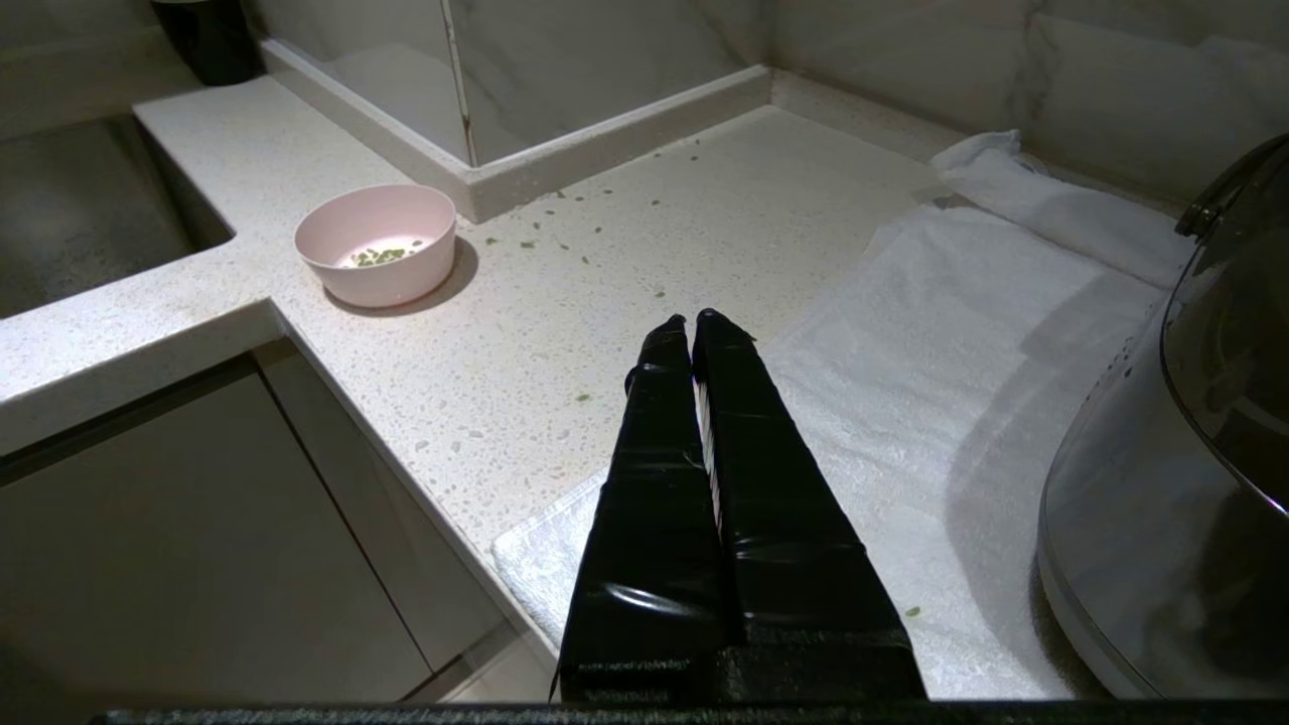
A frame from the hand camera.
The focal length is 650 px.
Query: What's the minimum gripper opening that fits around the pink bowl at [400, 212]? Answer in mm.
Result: 122 mm
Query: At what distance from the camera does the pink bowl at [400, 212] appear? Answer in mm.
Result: 556 mm
